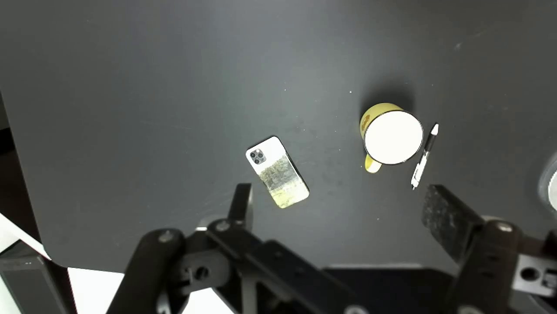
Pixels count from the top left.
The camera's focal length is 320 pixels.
The point at 186,109 and the point at 219,240: which of them is farther from the lens? The point at 186,109.
distance from the point at 312,244 to the point at 162,182? 35.8 cm.
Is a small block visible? Nope.
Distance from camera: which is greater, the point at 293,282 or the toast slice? I can't see the toast slice here.
what is distance of the phone to the camera 65.7 cm.
